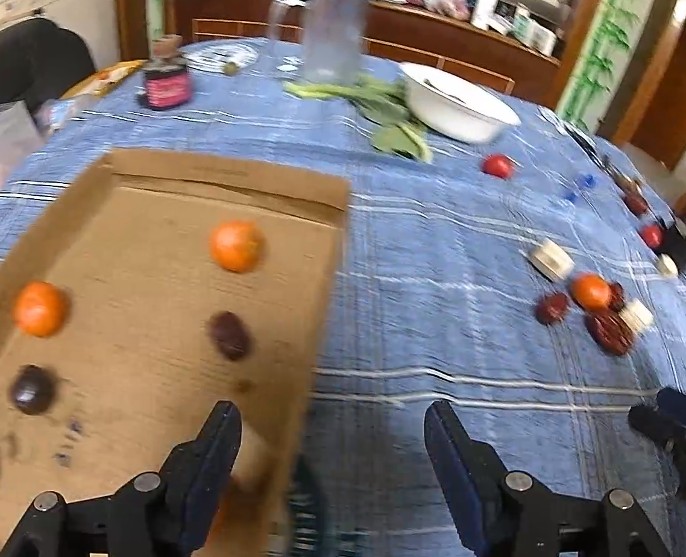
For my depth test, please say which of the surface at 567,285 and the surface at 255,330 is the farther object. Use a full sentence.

Of the surface at 567,285 and the surface at 255,330, the one farther from the camera is the surface at 567,285.

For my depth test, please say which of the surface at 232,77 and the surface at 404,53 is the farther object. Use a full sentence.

Of the surface at 232,77 and the surface at 404,53, the one farther from the camera is the surface at 404,53.

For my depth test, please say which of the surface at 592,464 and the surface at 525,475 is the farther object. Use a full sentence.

Of the surface at 592,464 and the surface at 525,475, the one farther from the camera is the surface at 592,464.

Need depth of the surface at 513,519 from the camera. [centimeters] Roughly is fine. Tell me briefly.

The depth of the surface at 513,519 is 6 cm.

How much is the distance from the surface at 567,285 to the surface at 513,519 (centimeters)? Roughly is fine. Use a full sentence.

The segment joining the surface at 567,285 and the surface at 513,519 has a length of 27 cm.

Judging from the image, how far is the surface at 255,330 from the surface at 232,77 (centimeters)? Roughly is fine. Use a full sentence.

The distance from the surface at 255,330 to the surface at 232,77 is 41 cm.

